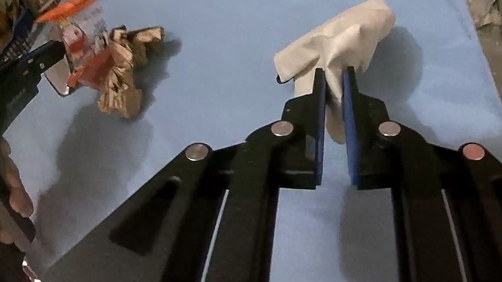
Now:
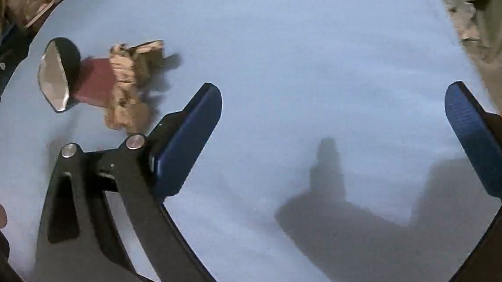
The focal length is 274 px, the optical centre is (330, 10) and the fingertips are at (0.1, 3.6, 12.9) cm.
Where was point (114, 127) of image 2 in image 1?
[108, 111]
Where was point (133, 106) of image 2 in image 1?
[126, 91]
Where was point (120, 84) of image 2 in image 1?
[115, 69]
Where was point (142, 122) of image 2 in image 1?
[134, 107]
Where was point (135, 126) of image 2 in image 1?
[127, 111]
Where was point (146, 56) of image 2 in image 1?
[145, 43]
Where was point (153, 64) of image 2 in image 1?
[151, 50]
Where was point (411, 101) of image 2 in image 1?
[422, 98]
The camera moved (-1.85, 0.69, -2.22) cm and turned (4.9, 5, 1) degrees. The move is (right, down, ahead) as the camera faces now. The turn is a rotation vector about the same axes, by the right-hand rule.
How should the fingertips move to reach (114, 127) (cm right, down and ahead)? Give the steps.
Match in image 1: (108, 111)
Lens distortion: too large to triangulate
Depth ≈ 16.0 cm
Right of the camera ≈ -18.1 cm
Down from the camera ≈ 9.9 cm
Offset = (right, down, depth) - fingertips = (-18.1, 9.9, 16.0) - (0.1, 3.6, 12.9) = (-18.2, 6.3, 3.1) cm
Between the fingers? no
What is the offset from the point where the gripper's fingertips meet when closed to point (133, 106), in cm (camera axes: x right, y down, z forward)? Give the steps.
Match in image 1: (126, 91)
Lens distortion: too large to triangulate
Depth ≈ 17.4 cm
Right of the camera ≈ -16.4 cm
Down from the camera ≈ 8.0 cm
Offset = (right, down, depth) - fingertips = (-16.4, 8.0, 17.4) - (0.1, 3.6, 12.9) = (-16.5, 4.4, 4.5) cm
Between the fingers? no
